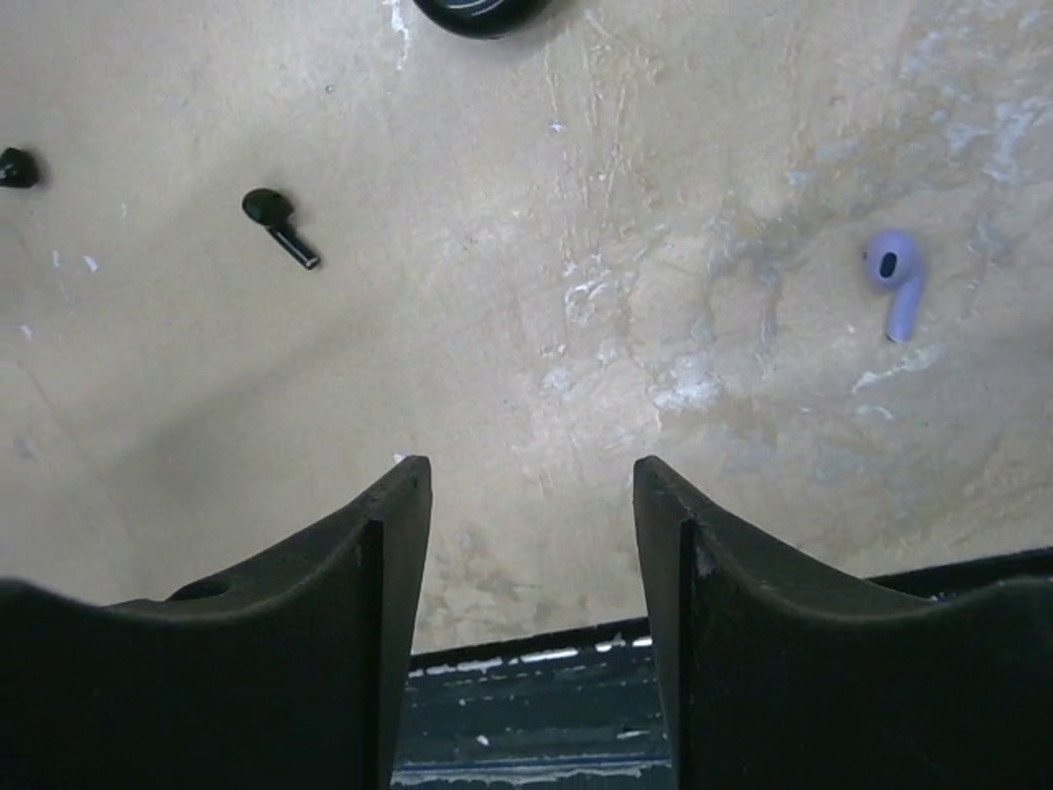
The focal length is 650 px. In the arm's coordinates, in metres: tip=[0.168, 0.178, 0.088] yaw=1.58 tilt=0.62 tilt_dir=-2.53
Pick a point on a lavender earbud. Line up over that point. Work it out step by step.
Lavender earbud: pixel (894, 255)
Where the gripper would land: (623, 366)
Offset right in the picture: about 0.073 m
Offset up in the picture: about 0.043 m
Picture right, in the arm's axes = (cos(yaw), sin(yaw)) = (cos(1.58), sin(1.58)) = (-0.009, 1.000)
Picture up, in the arm's axes = (-sin(yaw), cos(yaw)) = (-1.000, -0.009)
Move = offset right * picture right + offset up * picture up = 0.073 * (-0.009, 1.000) + 0.043 * (-1.000, -0.009) = (-0.044, 0.073) m
Goal = tip + move = (0.168, 0.178) + (-0.044, 0.073) = (0.124, 0.251) m
Length of the move = sqrt((-0.044)^2 + 0.073^2) = 0.085 m
Lined up before moving (within 0.02 m)? 0.085 >= 0.02, so no
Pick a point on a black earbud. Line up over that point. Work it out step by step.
Black earbud: pixel (269, 206)
Where the gripper would land: (623, 366)
Offset right in the picture: about -0.126 m
Offset up in the picture: about 0.050 m
Picture right, in the arm's axes = (cos(yaw), sin(yaw)) = (cos(1.58), sin(1.58)) = (-0.009, 1.000)
Picture up, in the arm's axes = (-sin(yaw), cos(yaw)) = (-1.000, -0.009)
Move = offset right * picture right + offset up * picture up = -0.126 * (-0.009, 1.000) + 0.050 * (-1.000, -0.009) = (-0.049, -0.126) m
Goal = tip + move = (0.168, 0.178) + (-0.049, -0.126) = (0.119, 0.052) m
Length of the move = sqrt((-0.049)^2 + (-0.126)^2) = 0.135 m
Lined up before moving (within 0.02 m)? 0.135 >= 0.02, so no
